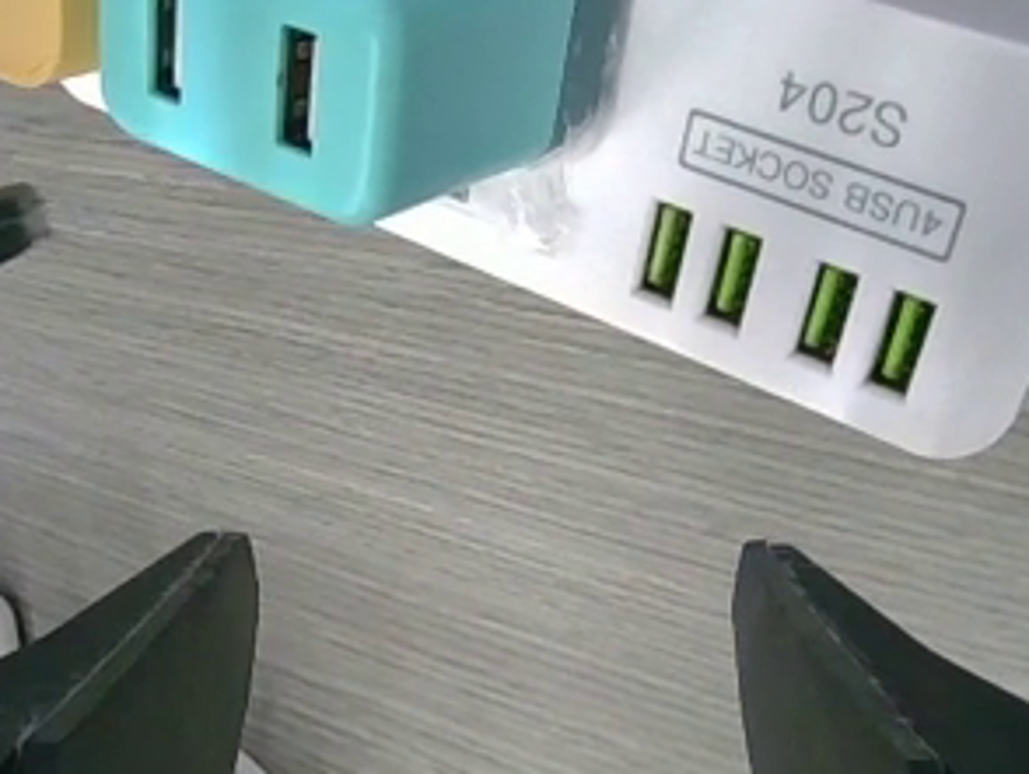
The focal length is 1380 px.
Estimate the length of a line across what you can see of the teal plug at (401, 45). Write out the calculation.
Real size ≈ 5.6 cm
Edge pixels: (99, 45), (610, 45)
Size in pixels = 610 - 99 = 511 px
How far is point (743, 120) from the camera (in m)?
0.16
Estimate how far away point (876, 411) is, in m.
0.16
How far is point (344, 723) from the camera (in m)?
0.29
